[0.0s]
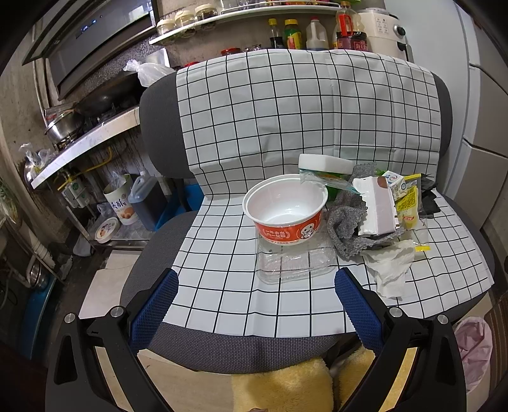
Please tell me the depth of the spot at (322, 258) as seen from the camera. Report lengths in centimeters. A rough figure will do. 30
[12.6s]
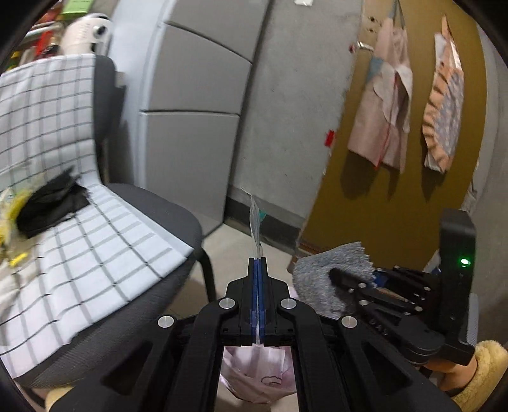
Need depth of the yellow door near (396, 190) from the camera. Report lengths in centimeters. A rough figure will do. 68
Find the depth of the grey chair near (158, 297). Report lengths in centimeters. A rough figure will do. 18
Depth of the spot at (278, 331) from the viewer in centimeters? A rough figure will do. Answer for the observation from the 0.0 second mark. 23
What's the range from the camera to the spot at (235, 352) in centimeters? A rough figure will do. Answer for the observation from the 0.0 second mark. 22
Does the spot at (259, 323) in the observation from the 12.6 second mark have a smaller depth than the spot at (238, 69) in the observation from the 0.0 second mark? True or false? true
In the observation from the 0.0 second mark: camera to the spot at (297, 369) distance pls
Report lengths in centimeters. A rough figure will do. 21
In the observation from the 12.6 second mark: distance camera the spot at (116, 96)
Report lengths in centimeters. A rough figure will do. 41
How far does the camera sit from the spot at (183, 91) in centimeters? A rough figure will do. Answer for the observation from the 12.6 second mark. 47
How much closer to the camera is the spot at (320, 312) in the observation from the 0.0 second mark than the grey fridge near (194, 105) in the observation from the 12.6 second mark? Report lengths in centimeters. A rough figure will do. 30
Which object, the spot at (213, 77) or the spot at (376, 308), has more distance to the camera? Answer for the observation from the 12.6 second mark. spot at (213, 77)
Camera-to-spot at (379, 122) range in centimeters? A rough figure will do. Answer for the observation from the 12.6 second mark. 53
